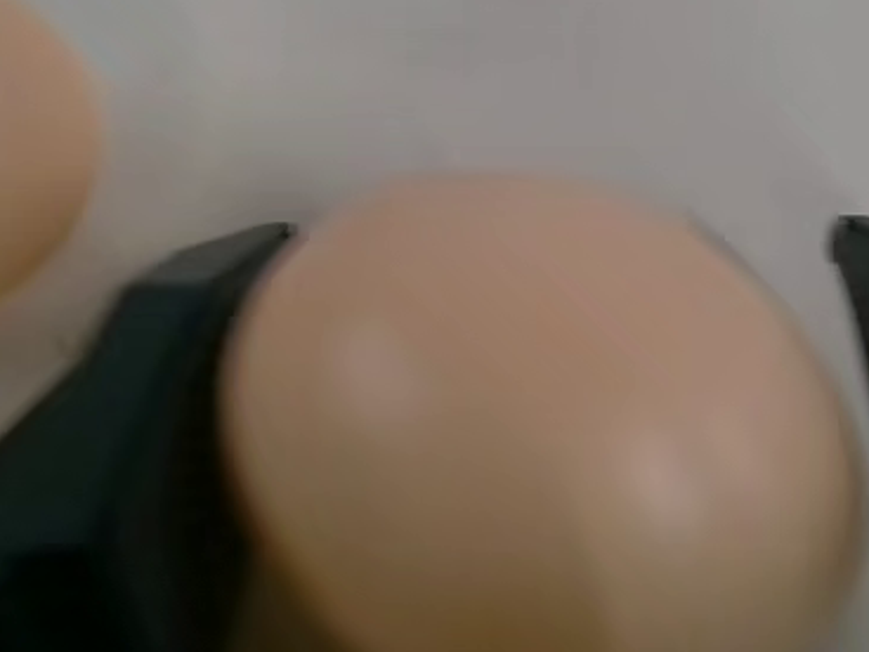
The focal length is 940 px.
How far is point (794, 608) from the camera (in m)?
0.07
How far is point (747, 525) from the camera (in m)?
0.06
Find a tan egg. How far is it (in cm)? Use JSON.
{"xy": [544, 457], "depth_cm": 6.2}
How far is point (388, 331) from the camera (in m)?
0.07
